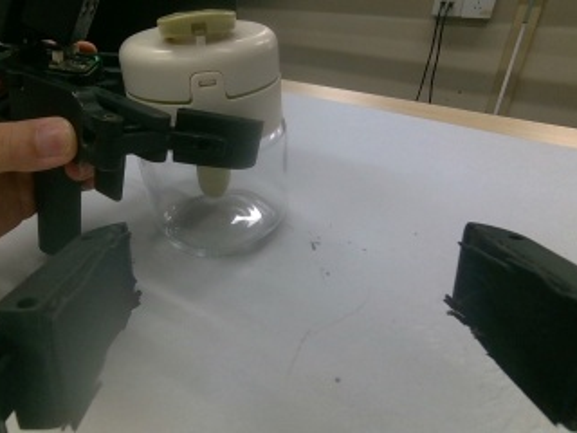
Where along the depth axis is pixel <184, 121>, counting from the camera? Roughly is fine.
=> ~163 millimetres
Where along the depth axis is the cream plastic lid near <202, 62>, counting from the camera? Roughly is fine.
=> ~162 millimetres
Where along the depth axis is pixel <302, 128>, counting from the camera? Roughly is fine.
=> ~375 millimetres
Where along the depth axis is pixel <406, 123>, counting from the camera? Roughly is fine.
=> ~383 millimetres
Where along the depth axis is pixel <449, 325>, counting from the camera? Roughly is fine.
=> ~190 millimetres
